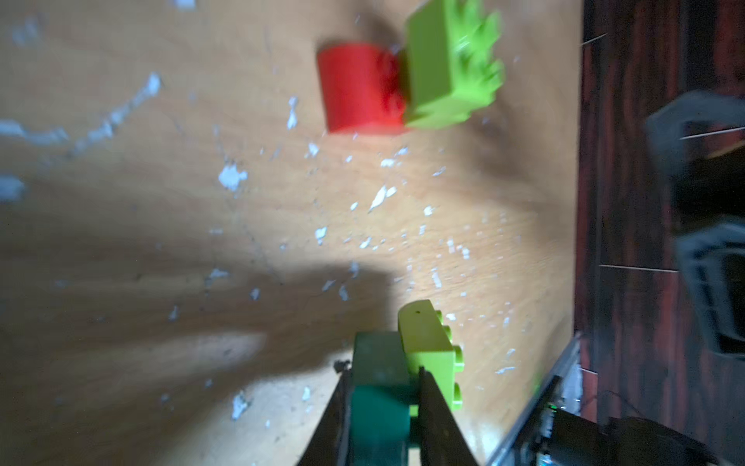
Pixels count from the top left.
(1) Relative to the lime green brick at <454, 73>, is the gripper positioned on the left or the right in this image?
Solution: Left
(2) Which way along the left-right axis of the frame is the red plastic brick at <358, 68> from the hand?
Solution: Left
